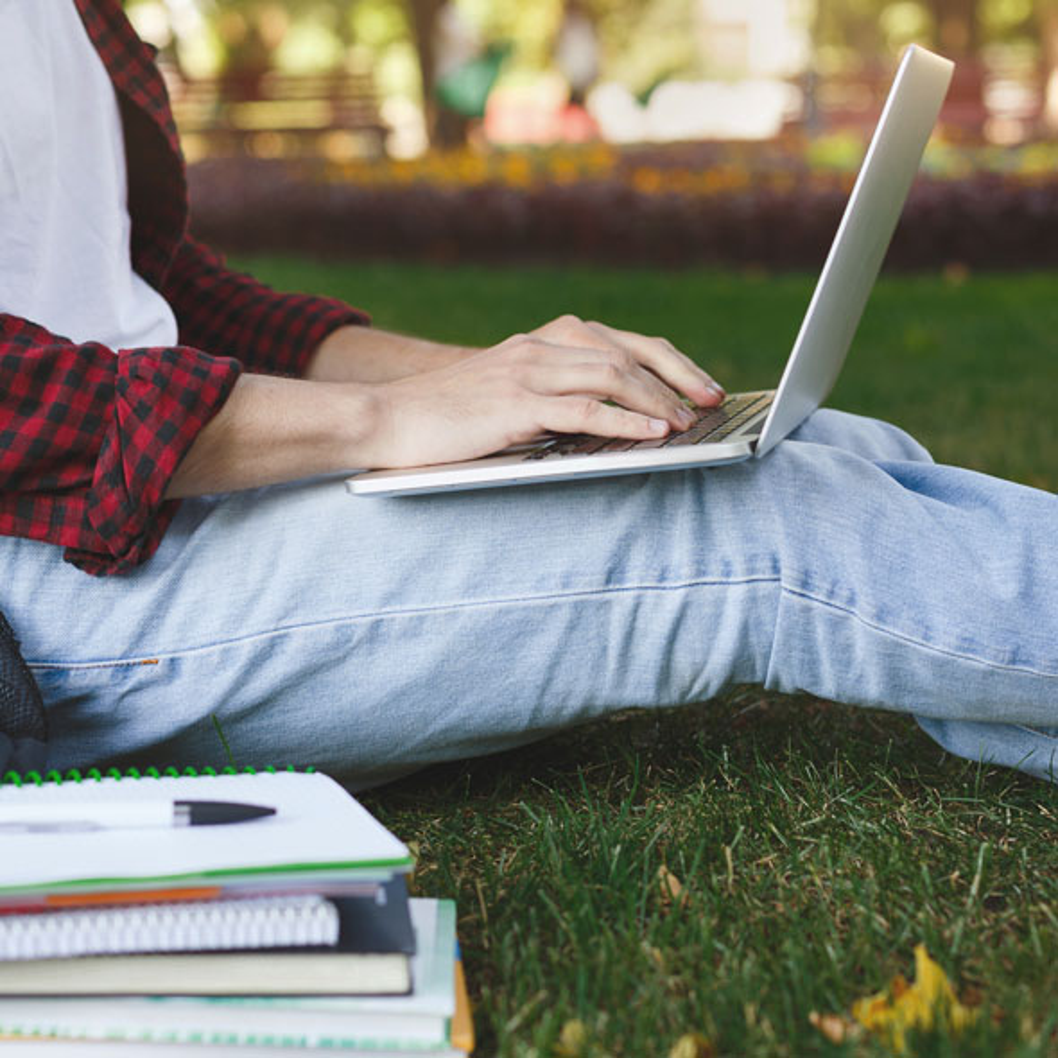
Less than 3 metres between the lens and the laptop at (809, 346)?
Yes

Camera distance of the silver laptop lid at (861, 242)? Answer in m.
1.216 metres

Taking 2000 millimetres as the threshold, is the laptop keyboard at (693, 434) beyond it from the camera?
No

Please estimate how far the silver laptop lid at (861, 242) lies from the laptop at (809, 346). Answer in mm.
77 millimetres

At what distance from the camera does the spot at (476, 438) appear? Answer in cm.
117.7 centimetres

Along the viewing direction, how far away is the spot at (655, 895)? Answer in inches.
45.9 inches

